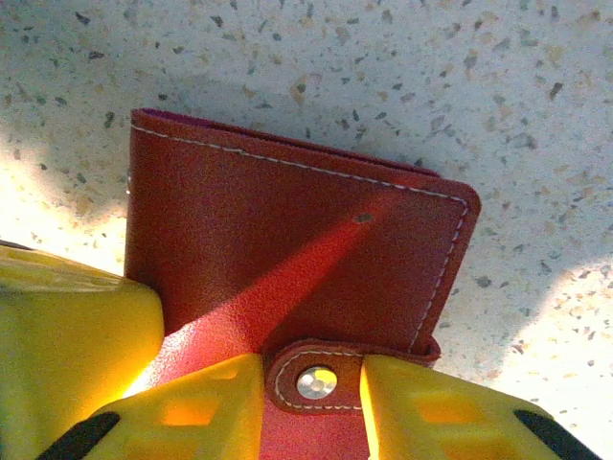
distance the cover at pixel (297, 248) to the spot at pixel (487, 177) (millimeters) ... 49
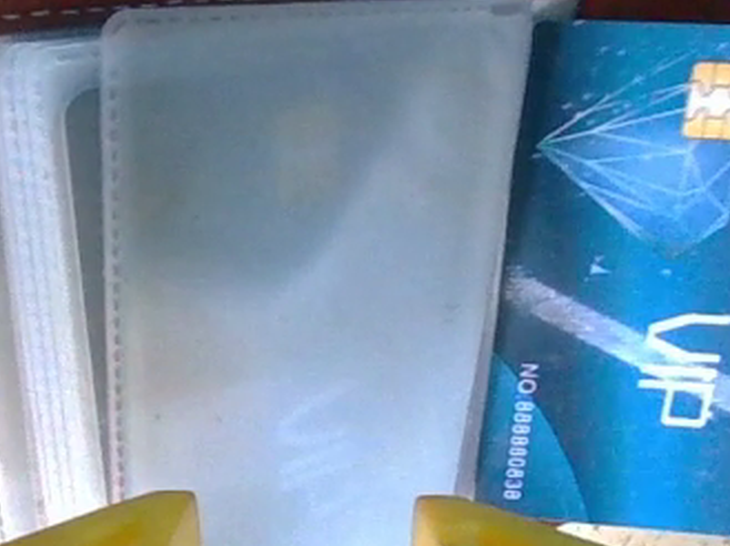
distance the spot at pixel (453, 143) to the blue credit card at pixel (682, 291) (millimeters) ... 45
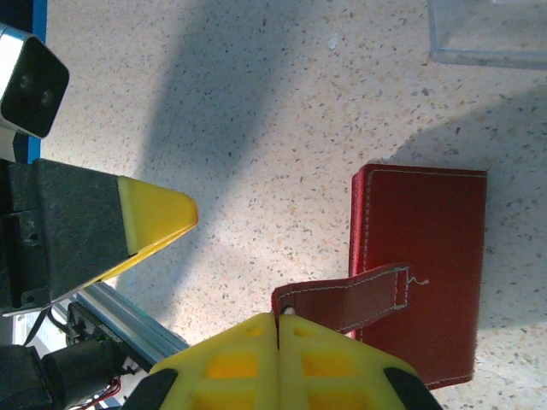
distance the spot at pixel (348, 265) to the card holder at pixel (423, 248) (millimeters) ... 85
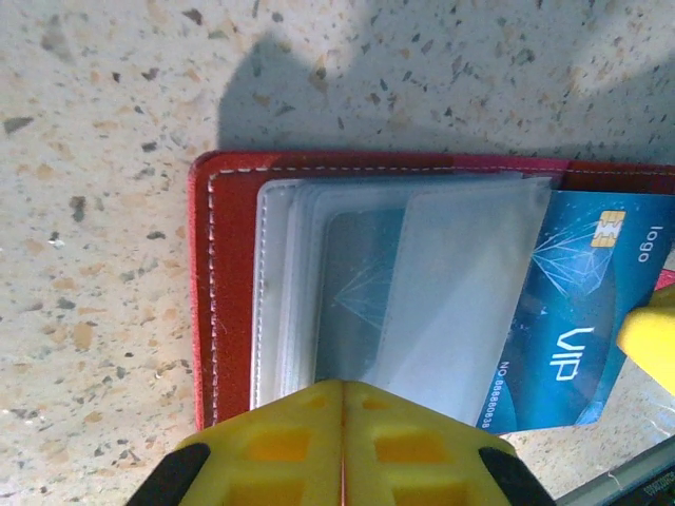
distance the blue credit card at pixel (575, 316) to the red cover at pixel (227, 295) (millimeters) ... 107
